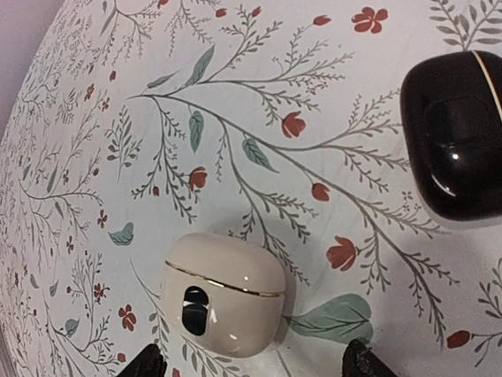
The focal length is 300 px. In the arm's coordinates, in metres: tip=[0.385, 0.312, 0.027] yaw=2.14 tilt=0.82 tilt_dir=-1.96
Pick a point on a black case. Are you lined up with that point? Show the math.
Black case: at (464, 134)
Going straight down, the gripper lands at: (262, 352)
Offset right in the picture ≈ 0.071 m
Offset up in the picture ≈ 0.063 m
Picture right, in the arm's axes = (cos(yaw), sin(yaw)) = (cos(2.14), sin(2.14)) = (-0.539, 0.842)
Picture up, in the arm's axes = (-sin(yaw), cos(yaw)) = (-0.842, -0.539)
Move = offset right × picture right + offset up × picture up = 0.071 × (-0.539, 0.842) + 0.063 × (-0.842, -0.539) = (-0.091, 0.026) m
Goal = tip + move = (0.385, 0.312) + (-0.091, 0.026) = (0.294, 0.338) m
Distance to move = √((-0.091)² + 0.026²) = 0.095 m
Lined up (within 0.02 m)? 0.095 ≥ 0.02, so no
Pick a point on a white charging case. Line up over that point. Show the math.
White charging case: at (223, 295)
Going straight down, the gripper lands at: (262, 352)
Offset right in the picture ≈ -0.008 m
Offset up in the picture ≈ 0.022 m
Picture right, in the arm's axes = (cos(yaw), sin(yaw)) = (cos(2.14), sin(2.14)) = (-0.539, 0.842)
Picture up, in the arm's axes = (-sin(yaw), cos(yaw)) = (-0.842, -0.539)
Move = offset right × picture right + offset up × picture up = -0.008 × (-0.539, 0.842) + 0.022 × (-0.842, -0.539) = (-0.014, -0.019) m
Goal = tip + move = (0.385, 0.312) + (-0.014, -0.019) = (0.371, 0.293) m
Distance to move = √((-0.014)² + (-0.019)²) = 0.024 m
Lined up already (within 0.02 m)? 0.024 ≥ 0.02, so no
